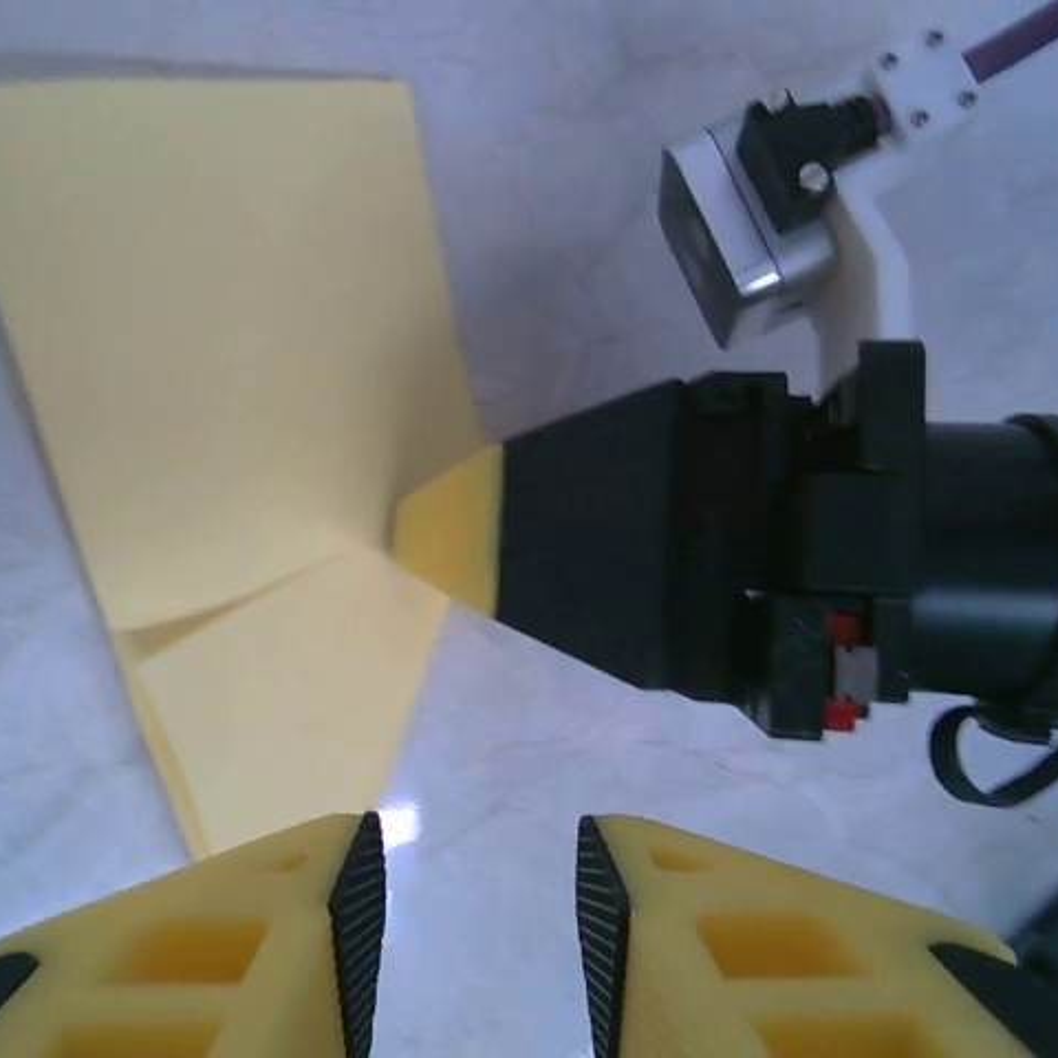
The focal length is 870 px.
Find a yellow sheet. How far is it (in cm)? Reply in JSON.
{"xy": [212, 263], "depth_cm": 17.7}
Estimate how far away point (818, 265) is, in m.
0.177
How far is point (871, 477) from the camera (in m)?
0.140
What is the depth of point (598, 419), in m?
0.169
